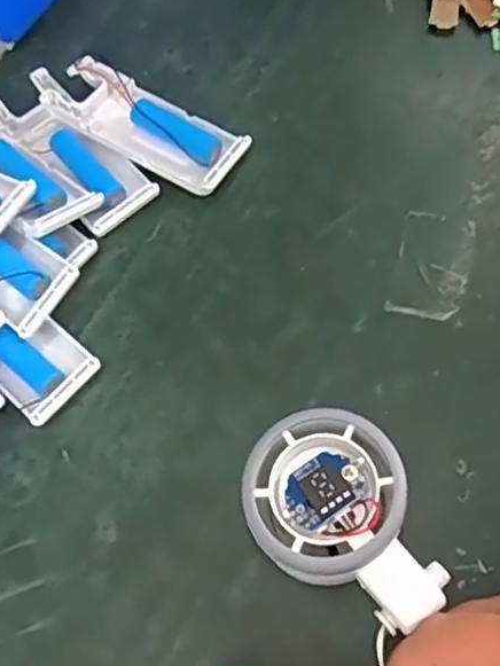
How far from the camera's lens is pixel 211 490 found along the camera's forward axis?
0.315 m

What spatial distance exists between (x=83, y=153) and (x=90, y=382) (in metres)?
0.122

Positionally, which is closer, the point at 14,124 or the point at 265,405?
the point at 265,405

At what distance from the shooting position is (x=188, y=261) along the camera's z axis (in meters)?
0.361

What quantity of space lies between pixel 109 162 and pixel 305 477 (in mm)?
201

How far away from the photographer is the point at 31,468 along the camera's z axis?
32.9 cm

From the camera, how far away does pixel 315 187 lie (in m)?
0.368

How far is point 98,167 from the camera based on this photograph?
0.376m

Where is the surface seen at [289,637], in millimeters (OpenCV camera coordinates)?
(16, 121, 289)

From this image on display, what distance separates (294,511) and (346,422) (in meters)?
0.038

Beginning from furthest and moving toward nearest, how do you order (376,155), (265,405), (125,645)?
1. (376,155)
2. (265,405)
3. (125,645)

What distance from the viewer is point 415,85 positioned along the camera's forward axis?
15.09 inches

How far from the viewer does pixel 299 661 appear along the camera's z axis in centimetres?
28.4

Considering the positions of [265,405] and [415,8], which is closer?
[265,405]

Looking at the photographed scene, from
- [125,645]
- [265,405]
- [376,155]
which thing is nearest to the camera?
[125,645]

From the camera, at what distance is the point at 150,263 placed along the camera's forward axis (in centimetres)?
36.3

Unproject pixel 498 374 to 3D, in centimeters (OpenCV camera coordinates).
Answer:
(11.1, 1.8, 32.1)

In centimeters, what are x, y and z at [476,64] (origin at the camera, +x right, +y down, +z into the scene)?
(12.1, -14.3, 38.6)

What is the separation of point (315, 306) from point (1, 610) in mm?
187

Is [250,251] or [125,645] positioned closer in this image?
[125,645]

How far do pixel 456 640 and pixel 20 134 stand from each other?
316 millimetres

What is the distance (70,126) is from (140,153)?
39 mm

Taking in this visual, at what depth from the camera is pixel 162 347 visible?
0.344 m
